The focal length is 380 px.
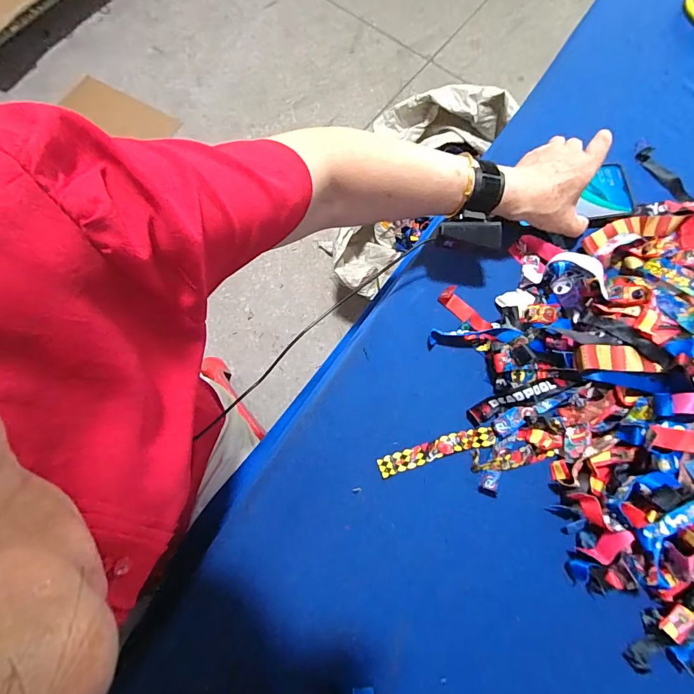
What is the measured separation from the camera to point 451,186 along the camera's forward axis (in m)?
0.386

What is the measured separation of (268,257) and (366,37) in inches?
41.86

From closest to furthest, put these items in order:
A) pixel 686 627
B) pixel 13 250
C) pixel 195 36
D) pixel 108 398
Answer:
pixel 13 250, pixel 108 398, pixel 686 627, pixel 195 36

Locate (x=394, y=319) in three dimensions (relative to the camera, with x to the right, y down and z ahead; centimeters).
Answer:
(5.7, -3.3, 46.7)

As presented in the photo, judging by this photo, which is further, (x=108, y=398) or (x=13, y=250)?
(x=108, y=398)

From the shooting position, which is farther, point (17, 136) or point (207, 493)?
point (207, 493)

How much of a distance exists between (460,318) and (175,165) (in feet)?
1.125

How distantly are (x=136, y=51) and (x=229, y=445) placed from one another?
168.4 centimetres

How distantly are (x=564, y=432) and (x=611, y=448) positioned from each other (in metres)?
0.046

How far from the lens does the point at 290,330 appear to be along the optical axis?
1.212 metres

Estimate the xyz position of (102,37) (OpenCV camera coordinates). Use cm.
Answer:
(-90.2, -114.1, 141.9)

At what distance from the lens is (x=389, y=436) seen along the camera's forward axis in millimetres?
428

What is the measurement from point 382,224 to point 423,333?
69.2cm

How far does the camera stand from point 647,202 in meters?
0.529

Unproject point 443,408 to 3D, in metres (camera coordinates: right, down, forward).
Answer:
(0.111, 0.071, 0.440)

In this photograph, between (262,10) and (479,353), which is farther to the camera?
(262,10)

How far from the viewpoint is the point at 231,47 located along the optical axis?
4.938 feet

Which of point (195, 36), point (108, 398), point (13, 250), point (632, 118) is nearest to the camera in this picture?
point (13, 250)

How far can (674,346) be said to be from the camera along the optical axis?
393 mm

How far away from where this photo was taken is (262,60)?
1.504 meters

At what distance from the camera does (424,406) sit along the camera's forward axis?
440 millimetres

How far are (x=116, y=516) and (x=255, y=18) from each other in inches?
76.71

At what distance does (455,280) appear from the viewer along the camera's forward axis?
483 millimetres
